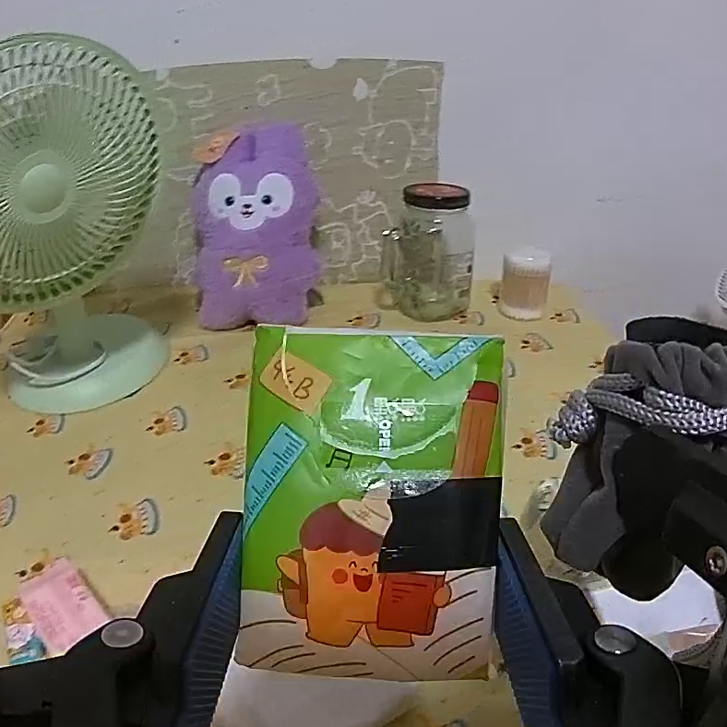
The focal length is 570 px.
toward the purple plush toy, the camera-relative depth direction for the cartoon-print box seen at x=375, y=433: farther
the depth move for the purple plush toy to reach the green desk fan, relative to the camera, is closer
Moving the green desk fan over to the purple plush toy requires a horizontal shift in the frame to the right.
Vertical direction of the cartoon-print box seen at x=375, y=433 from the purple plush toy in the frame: down
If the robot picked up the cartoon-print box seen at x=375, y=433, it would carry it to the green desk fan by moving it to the left in the frame.
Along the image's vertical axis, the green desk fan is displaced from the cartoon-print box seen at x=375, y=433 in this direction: up.
